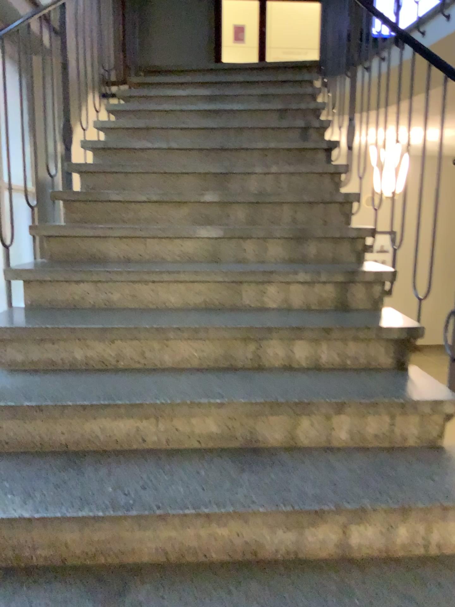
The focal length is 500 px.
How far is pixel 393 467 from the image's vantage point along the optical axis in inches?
57.8

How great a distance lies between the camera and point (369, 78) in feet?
8.21

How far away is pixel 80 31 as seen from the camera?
3.11m

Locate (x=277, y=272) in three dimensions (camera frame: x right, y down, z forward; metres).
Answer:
(0.22, -0.10, 2.13)

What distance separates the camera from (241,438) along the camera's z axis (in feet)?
5.18

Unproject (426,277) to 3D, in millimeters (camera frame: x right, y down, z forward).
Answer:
(749, -73, 1874)

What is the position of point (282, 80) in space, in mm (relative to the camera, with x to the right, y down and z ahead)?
(475, -1848, 4281)

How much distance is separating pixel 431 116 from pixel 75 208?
1.75 metres

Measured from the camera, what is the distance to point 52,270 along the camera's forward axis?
211cm

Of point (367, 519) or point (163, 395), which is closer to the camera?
point (367, 519)

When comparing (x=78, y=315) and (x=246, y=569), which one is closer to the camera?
(x=246, y=569)

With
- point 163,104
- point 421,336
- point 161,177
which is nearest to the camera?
point 421,336

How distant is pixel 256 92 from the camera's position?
399cm

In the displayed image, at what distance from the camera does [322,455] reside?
154 cm

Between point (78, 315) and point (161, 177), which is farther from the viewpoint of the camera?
point (161, 177)

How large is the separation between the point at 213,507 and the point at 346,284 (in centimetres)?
112

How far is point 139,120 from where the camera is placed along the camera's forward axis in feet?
11.3

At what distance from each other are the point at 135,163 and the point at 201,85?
1615mm

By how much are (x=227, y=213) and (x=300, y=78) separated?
232cm

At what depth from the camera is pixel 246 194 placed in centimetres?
275

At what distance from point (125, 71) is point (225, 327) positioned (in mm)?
3399

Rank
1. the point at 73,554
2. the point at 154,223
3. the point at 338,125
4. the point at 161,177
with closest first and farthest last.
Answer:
the point at 73,554
the point at 154,223
the point at 161,177
the point at 338,125

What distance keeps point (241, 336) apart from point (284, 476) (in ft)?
1.95
